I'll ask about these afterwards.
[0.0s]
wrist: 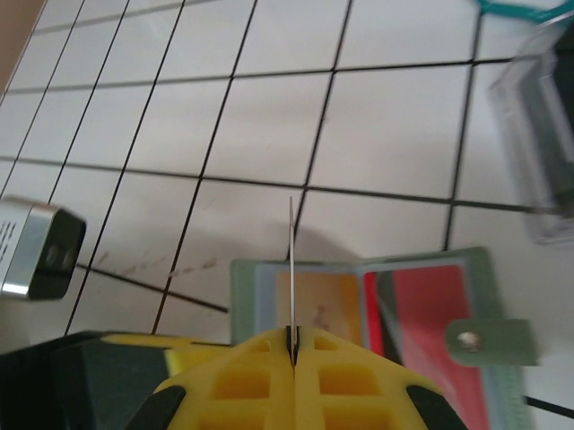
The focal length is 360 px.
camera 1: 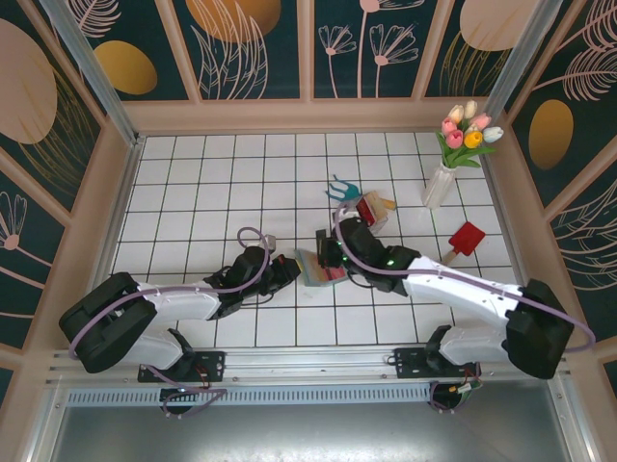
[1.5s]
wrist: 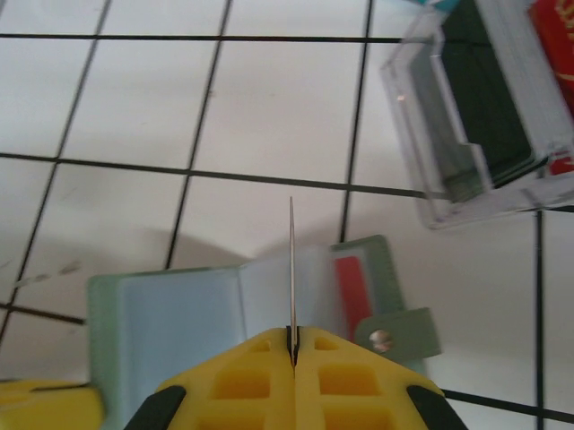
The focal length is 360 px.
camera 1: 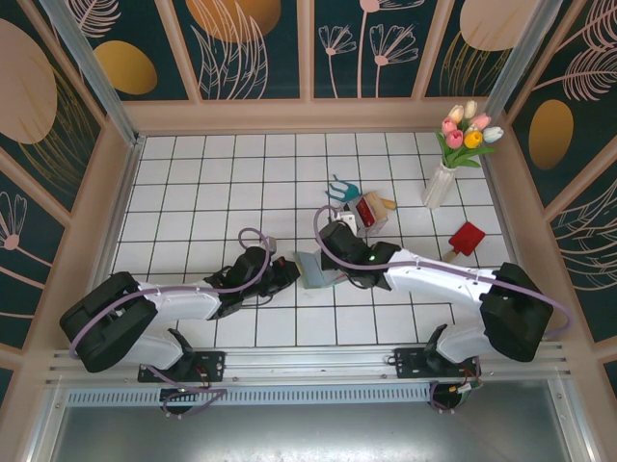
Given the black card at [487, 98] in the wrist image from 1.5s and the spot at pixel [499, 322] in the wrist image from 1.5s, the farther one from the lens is the spot at pixel [499, 322] in the wrist image from 1.5s.
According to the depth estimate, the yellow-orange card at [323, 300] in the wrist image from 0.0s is 9 inches from the camera.
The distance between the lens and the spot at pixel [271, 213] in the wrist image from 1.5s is 8 inches.
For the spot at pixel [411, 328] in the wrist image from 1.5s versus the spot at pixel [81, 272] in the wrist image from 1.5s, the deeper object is the spot at pixel [81, 272] in the wrist image from 1.5s.
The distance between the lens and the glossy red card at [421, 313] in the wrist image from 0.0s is 8 inches.
